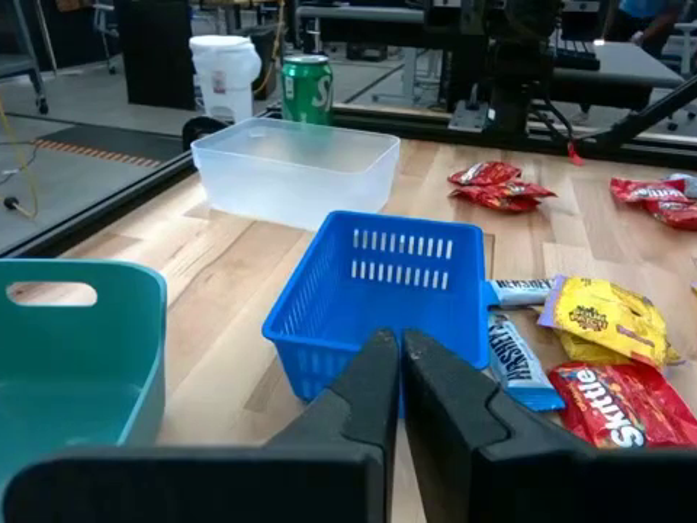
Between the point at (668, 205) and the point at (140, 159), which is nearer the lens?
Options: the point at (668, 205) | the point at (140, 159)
the point at (668, 205)
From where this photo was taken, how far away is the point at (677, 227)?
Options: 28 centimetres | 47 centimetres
47 centimetres
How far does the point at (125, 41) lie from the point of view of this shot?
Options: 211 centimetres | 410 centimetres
410 centimetres
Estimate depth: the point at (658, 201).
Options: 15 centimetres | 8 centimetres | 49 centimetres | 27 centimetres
49 centimetres
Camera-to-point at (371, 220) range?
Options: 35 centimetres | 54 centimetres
35 centimetres
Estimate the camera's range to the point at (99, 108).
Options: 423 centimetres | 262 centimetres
423 centimetres
